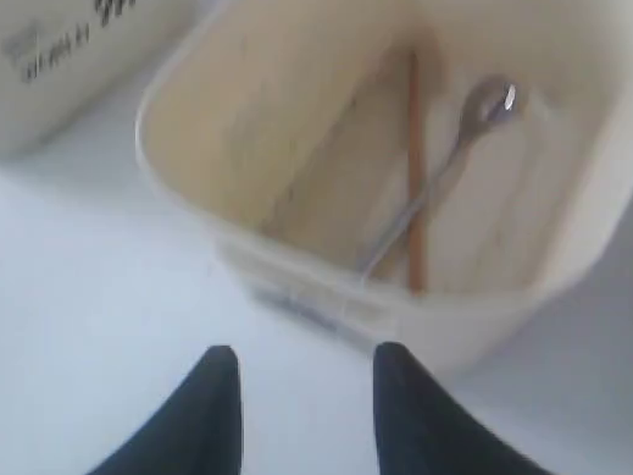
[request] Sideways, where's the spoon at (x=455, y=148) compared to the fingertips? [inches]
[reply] right: 4
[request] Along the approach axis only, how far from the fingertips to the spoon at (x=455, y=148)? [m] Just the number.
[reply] 0.28
